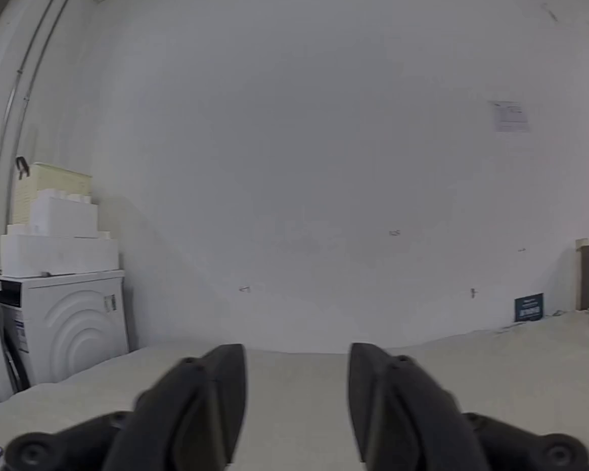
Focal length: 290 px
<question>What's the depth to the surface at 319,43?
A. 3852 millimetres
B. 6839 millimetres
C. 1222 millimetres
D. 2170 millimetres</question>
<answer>C</answer>
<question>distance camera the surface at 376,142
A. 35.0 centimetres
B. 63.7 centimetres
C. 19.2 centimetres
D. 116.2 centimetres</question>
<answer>D</answer>
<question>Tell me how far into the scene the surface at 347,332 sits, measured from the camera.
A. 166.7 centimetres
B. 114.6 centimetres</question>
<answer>B</answer>
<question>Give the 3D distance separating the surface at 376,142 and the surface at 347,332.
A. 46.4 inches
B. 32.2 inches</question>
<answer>B</answer>
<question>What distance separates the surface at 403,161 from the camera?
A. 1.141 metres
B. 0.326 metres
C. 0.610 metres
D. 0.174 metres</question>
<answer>A</answer>
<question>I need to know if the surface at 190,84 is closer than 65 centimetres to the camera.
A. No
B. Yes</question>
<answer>A</answer>
